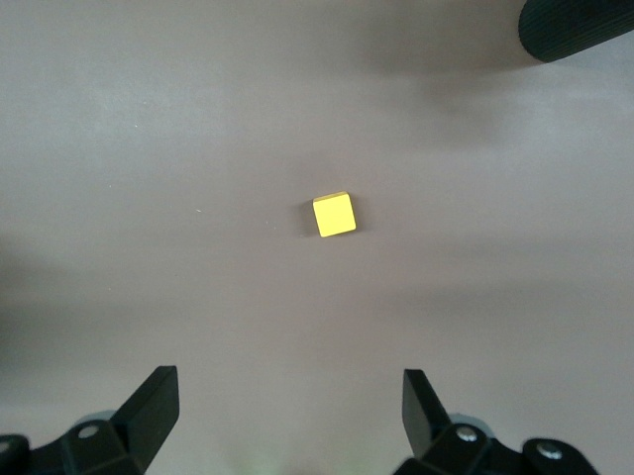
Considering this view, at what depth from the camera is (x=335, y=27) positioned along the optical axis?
0.513m

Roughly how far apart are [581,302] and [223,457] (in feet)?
2.113

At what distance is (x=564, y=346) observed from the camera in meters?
0.614

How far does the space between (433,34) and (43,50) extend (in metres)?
0.530

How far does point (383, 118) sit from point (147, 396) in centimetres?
49.0

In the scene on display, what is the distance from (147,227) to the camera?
569mm

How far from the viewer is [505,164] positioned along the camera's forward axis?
552 mm

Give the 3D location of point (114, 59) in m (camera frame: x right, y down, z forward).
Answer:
(-0.281, -0.246, 0.519)

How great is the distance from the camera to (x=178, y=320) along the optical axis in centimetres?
60.0

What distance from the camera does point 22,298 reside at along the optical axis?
0.591 metres

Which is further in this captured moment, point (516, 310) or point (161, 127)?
point (516, 310)

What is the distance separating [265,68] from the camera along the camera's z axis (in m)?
0.523

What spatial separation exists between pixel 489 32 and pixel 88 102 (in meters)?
0.561

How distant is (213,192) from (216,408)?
0.358 m

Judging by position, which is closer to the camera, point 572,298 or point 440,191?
point 440,191

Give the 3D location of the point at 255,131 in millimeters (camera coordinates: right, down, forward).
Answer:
(-91, -153, 541)

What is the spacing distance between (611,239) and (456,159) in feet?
0.901

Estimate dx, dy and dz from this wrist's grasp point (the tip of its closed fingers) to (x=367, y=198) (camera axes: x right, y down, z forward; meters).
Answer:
(0.080, -0.119, 0.398)

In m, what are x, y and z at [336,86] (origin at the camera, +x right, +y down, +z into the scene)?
(0.023, -0.211, 0.529)

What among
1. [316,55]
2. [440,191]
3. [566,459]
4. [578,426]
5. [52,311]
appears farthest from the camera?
[578,426]

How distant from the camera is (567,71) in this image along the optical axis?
20.72 inches

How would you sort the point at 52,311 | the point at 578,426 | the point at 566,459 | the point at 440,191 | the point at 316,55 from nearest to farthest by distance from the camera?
the point at 566,459 → the point at 316,55 → the point at 440,191 → the point at 52,311 → the point at 578,426

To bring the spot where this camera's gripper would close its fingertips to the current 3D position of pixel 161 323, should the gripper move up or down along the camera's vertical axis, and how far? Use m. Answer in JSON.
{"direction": "down", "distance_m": 0.073}

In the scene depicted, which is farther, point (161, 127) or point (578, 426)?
point (578, 426)

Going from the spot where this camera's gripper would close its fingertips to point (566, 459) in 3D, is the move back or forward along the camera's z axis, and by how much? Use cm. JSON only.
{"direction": "back", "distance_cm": 7.2}

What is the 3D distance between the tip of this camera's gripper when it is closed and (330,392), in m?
0.504

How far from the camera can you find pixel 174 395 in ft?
0.494
